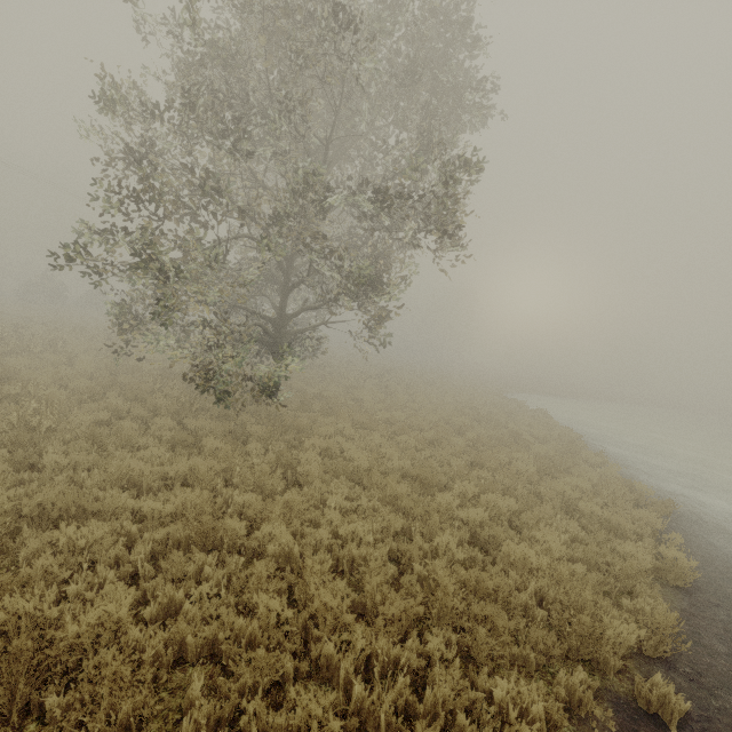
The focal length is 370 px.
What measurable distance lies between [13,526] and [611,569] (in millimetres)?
9855

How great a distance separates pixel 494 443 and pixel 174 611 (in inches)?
479

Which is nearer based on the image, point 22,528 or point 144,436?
point 22,528

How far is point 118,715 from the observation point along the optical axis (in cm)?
300

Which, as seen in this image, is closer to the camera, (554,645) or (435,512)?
(554,645)

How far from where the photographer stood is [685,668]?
16.8 ft

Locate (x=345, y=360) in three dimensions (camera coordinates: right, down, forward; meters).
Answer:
(-1.73, -0.45, 31.70)

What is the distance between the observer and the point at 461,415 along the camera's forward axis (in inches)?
706

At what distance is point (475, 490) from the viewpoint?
8555 millimetres

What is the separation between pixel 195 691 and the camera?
3387 mm

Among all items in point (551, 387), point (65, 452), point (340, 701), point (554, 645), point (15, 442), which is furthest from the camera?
point (551, 387)

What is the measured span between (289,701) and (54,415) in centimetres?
813

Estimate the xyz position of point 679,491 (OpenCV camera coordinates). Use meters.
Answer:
(11.88, 4.74, 13.85)

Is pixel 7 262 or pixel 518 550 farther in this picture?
pixel 7 262

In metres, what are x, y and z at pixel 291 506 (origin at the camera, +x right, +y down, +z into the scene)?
(-1.36, 2.53, 6.62)

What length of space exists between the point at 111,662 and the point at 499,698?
3.81 metres

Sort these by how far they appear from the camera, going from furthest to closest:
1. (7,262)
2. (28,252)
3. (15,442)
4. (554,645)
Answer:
(28,252), (7,262), (15,442), (554,645)

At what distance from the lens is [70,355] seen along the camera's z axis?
1495 centimetres

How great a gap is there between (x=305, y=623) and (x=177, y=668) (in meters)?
1.39
